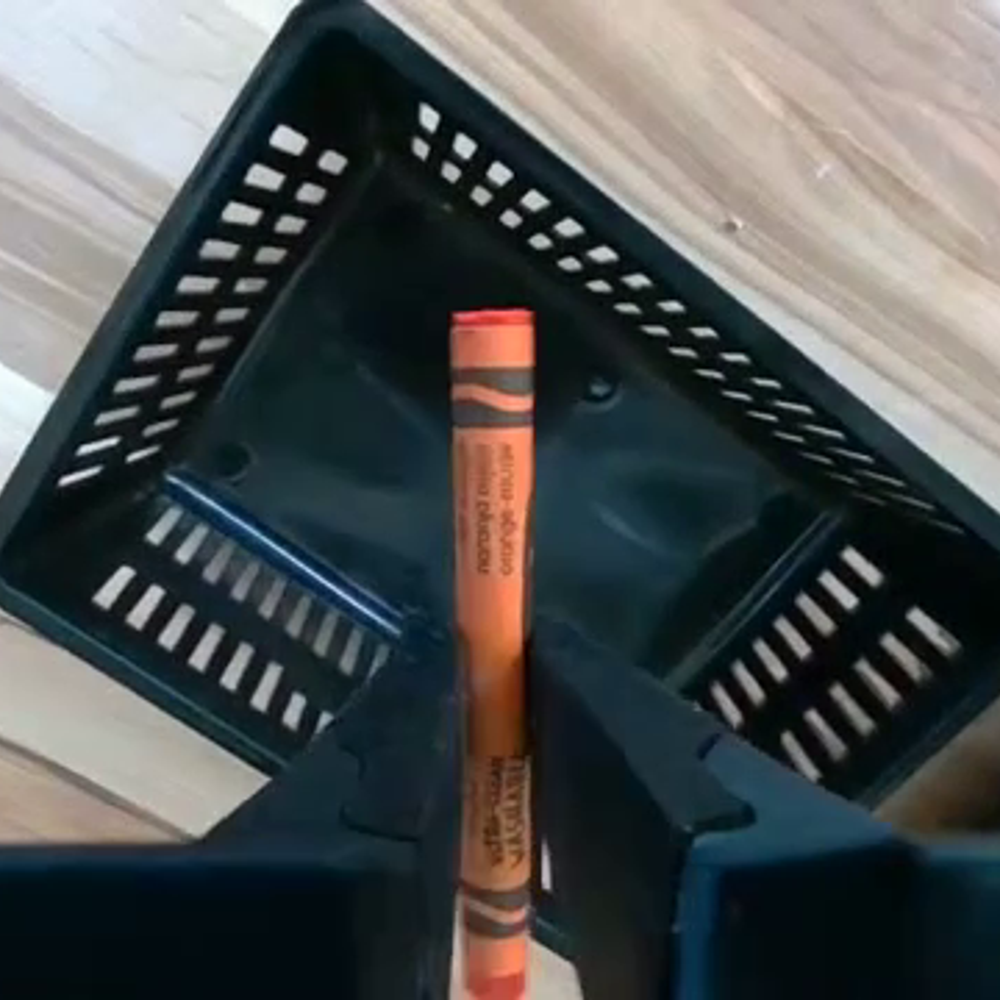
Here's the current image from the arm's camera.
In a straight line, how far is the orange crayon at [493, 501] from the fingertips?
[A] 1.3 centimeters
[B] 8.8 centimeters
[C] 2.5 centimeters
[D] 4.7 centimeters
C

